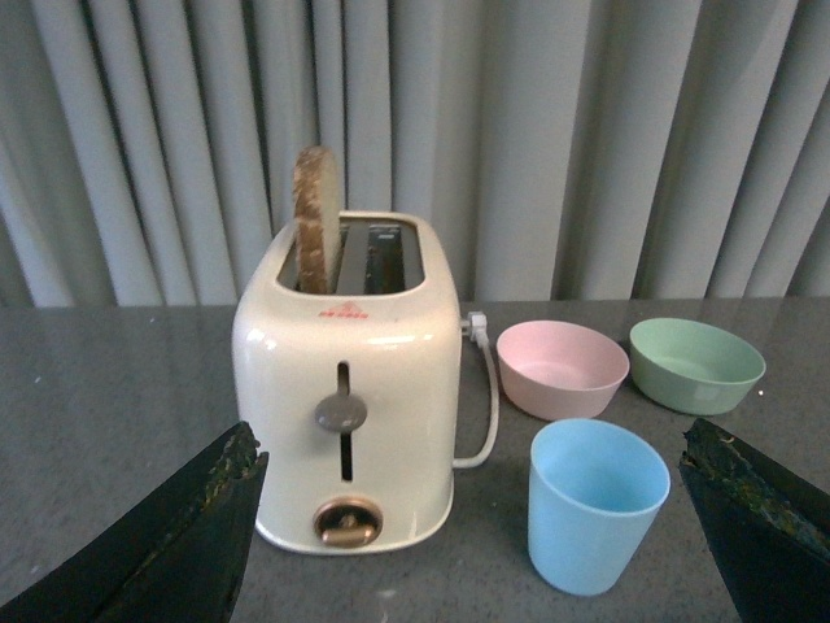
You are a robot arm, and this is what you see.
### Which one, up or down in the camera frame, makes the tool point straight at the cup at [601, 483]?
down

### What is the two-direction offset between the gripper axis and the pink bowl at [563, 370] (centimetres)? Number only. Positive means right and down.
13.9, 23.1

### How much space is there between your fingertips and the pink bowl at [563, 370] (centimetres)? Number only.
43.4

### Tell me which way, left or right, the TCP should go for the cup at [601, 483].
right

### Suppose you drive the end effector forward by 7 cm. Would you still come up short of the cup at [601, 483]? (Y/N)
Y

